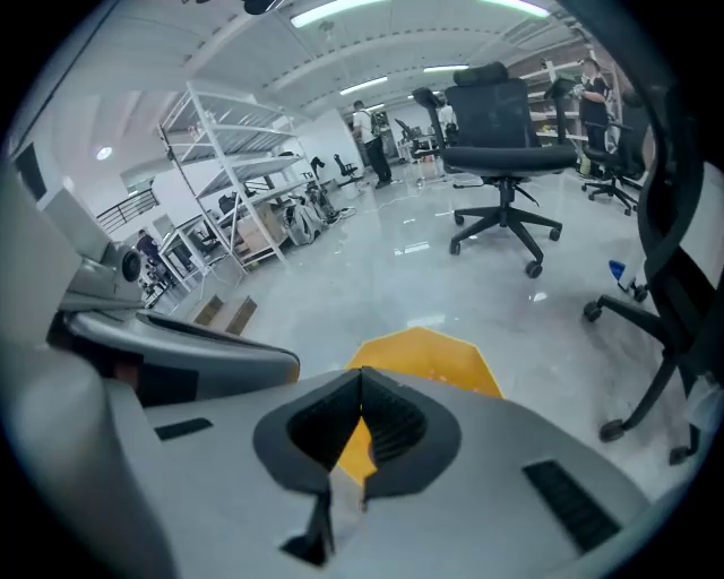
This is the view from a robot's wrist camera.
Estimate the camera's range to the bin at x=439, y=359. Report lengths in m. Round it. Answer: Around 0.26 m.
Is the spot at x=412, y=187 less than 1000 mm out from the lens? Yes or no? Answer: No.
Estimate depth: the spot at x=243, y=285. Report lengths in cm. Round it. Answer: Around 158 cm.
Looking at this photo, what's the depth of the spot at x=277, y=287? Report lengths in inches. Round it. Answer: Around 48 in.
